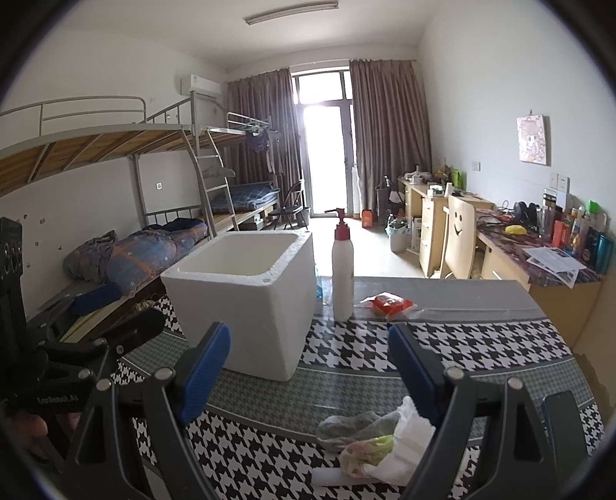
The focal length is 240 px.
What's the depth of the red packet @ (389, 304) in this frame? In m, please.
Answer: 0.404
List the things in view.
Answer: White foam box, pump bottle, red packet, crumpled cloths, phone-like dark object, bunk beds, desks, chairs, curtains, glass door, air conditioner, grippers
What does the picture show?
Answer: A wide-angle view of a dorm-like room with bunk beds and desks, seen past black and blue grippers over a houndstooth-patterned table holding a white foam box, a pump bottle and crumpled cloths.
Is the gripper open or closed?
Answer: Open, with its fingers apart
